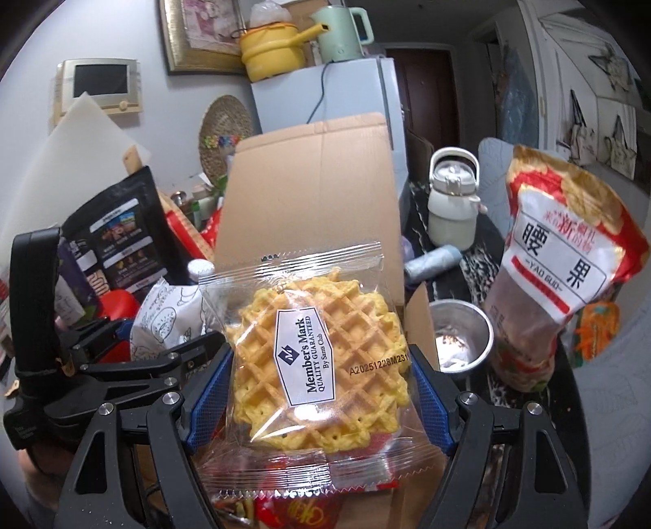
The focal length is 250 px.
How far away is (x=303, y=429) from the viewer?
0.082 metres

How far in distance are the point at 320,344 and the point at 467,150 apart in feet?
12.131

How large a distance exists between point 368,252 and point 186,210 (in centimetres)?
54.4

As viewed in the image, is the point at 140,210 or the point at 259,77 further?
the point at 259,77

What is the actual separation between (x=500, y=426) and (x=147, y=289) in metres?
0.375

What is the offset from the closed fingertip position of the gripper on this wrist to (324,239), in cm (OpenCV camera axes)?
(0.3, -7.8, 14.0)

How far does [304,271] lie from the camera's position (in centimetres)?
13.5

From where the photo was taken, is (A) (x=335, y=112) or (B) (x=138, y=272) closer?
(B) (x=138, y=272)

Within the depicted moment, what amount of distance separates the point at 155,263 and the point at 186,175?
43.5 centimetres

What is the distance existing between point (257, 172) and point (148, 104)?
449 mm

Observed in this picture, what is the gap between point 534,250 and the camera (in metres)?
0.162

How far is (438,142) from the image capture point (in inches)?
114.21

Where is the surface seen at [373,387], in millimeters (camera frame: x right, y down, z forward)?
(21, 44, 92)

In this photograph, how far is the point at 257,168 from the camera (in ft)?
1.031

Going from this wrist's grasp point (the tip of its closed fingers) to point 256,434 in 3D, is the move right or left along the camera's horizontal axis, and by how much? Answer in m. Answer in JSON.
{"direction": "left", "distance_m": 0.026}

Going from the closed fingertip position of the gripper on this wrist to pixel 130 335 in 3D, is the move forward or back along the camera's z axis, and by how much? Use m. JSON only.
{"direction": "forward", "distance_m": 0.028}

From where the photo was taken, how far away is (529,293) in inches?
6.62

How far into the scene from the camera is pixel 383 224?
0.837 ft

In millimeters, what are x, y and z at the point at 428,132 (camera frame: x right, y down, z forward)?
(1513, -2042, 2865)

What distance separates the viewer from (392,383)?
9.1cm

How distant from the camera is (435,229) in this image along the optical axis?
0.425 metres

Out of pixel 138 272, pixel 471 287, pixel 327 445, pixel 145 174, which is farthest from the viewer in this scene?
pixel 471 287

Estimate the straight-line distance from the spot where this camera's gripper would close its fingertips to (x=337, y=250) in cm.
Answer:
5.4

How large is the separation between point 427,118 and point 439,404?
3.796 meters

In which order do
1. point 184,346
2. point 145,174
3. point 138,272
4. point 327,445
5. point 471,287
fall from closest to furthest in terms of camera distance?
point 327,445 → point 184,346 → point 145,174 → point 138,272 → point 471,287

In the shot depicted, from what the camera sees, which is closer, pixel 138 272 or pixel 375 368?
pixel 375 368

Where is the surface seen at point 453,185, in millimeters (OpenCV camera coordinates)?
(222, -155, 356)
